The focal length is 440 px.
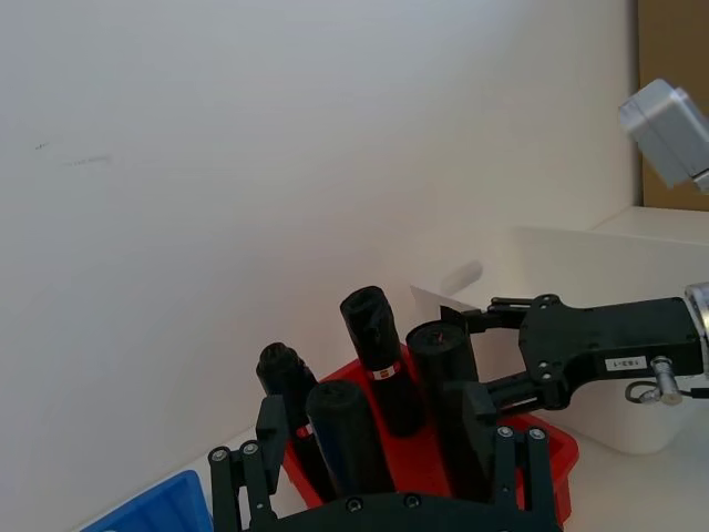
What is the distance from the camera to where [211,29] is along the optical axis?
440 mm

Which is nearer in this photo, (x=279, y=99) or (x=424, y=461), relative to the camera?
(x=424, y=461)

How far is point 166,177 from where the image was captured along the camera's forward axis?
44.4 centimetres

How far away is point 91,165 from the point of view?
411 mm

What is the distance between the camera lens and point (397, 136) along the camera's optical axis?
567mm

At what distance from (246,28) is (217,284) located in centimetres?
27.6

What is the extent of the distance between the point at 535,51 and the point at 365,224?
38.3cm

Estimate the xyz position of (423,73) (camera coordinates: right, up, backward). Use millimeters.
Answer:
(88, 244, -569)

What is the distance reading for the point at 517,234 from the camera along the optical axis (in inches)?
23.47

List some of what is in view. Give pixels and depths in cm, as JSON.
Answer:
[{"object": "small white sticker", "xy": [623, 361], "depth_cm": 25.1}]

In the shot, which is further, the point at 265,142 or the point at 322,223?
the point at 322,223

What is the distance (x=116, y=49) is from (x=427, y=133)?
0.369 m

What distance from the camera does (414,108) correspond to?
57.2cm

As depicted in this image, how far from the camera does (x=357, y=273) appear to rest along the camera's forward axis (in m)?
0.575

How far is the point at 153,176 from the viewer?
439 mm

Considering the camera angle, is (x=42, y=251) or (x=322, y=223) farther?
(x=322, y=223)

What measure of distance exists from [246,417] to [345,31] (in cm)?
47.8

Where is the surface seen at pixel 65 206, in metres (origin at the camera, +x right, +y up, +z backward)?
(-0.273, 0.050, -0.406)
